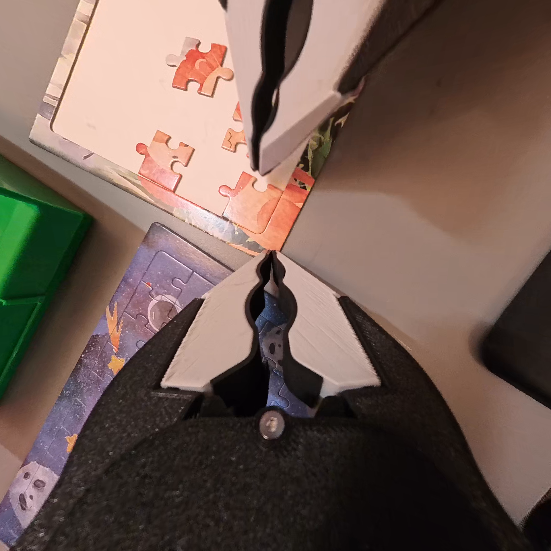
How far does the camera sit from point [483, 259]? [cm] Digits only. -> 13.9
Find the depth of point [9, 189]. [cm] Digits only. -> 11.4
Which one is deeper in the image, point [400, 214] or point [104, 247]? -> point [104, 247]
